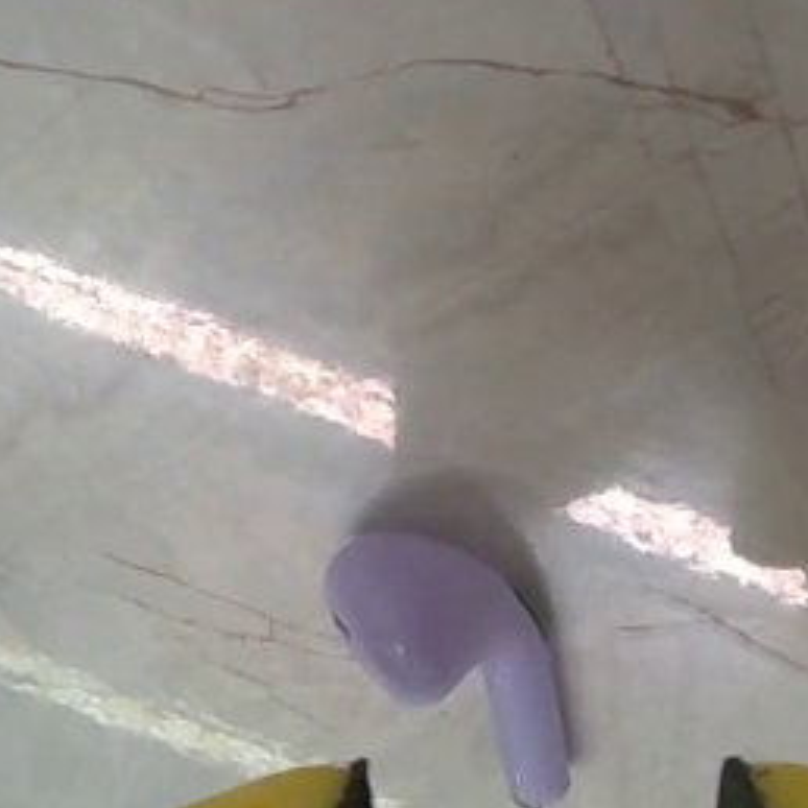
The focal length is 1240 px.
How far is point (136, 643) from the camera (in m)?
0.126
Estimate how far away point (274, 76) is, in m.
0.099
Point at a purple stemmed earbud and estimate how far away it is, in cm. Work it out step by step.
Position in the image: (446, 627)
Endpoints: (343, 547), (565, 736)
Apparent span = sqrt((565 - 343)^2 + (736 - 547)^2) = 292 px
Actual span: about 2.8 cm
Distance = focal length * actual span / apparent span = 1240 * 2.8 / 292 = 11.9 cm
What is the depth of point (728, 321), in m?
0.100
